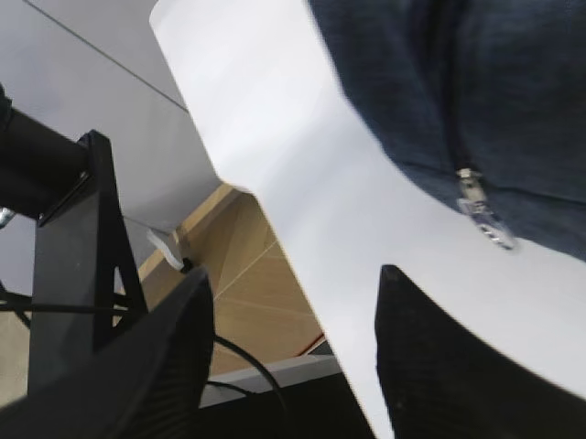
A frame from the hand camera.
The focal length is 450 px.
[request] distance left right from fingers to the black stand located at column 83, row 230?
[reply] My estimate is 21.7 cm left.
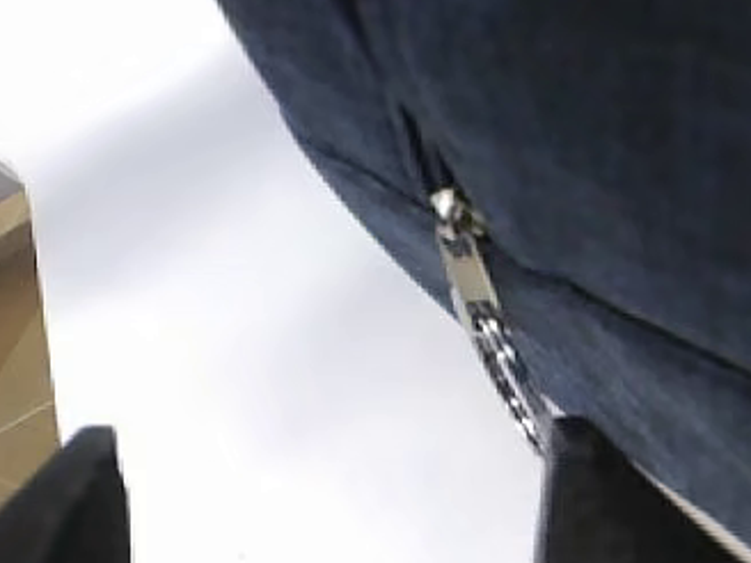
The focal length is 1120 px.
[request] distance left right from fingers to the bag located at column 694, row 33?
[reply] My estimate is 2.4 cm right.
